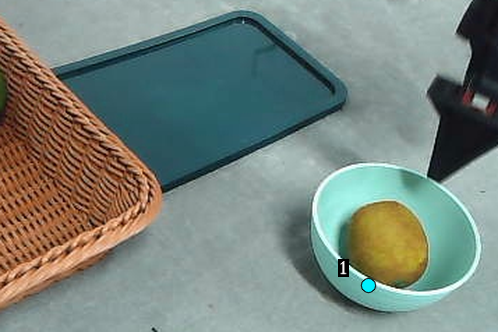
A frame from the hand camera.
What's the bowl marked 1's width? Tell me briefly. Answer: About 122 mm, judging by the image.
